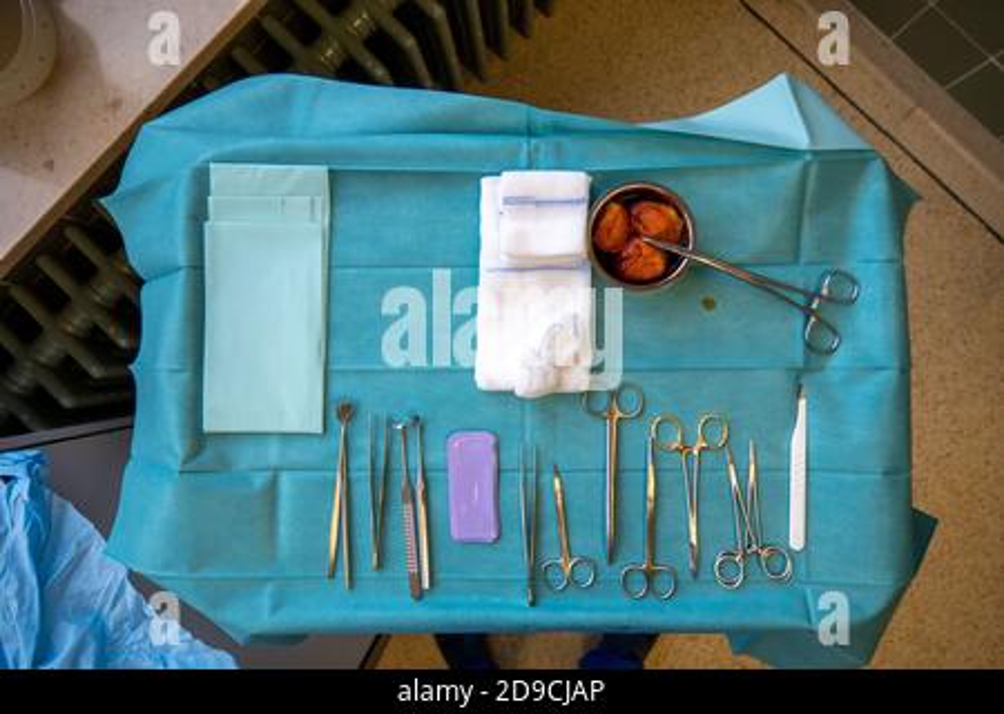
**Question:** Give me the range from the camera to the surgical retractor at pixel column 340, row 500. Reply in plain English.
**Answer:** Looks like 1.21 metres.

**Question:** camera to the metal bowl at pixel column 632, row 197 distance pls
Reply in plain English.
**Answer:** About 1.17 metres from the camera.

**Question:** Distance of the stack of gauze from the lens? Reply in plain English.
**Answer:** Around 1.19 metres.

